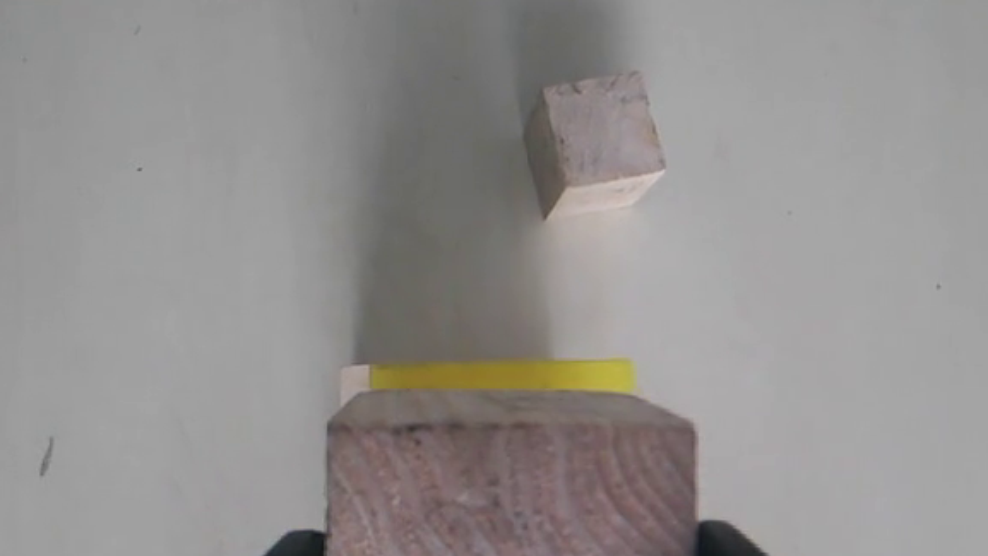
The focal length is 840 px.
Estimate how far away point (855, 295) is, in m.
0.356
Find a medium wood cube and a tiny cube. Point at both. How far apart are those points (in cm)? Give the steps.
Medium wood cube: at (512, 532), depth ~ 10.3 cm
Tiny cube: at (593, 141), depth ~ 30.7 cm
Difference across the image ~ 10.5 cm
Depth difference = 30.7 - 10.3 = 20.4 cm
Distance = sqrt(difference across the image**2 + depth difference**2) = sqrt(10.5**2 + 20.4**2) = 22.9 cm
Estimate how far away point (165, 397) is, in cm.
31.4
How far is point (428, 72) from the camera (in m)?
0.346
